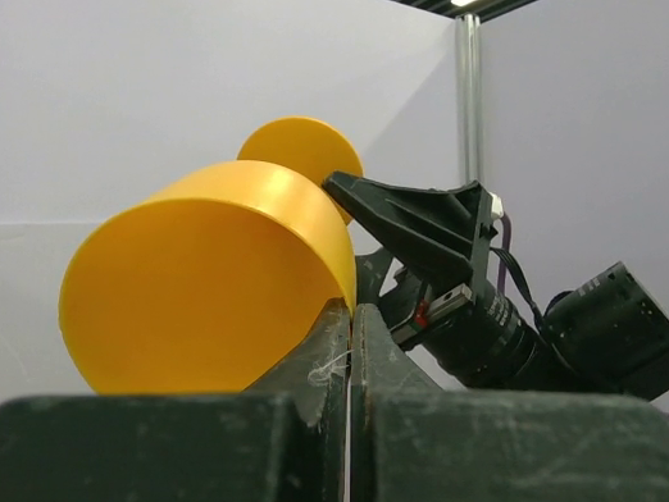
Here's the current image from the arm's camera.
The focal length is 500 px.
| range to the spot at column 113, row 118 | 59.1 cm |
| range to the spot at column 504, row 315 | 28.3 cm |
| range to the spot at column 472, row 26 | 87.8 cm |
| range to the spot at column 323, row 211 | 16.2 cm |
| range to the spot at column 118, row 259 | 15.0 cm |
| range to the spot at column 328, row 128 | 27.5 cm |
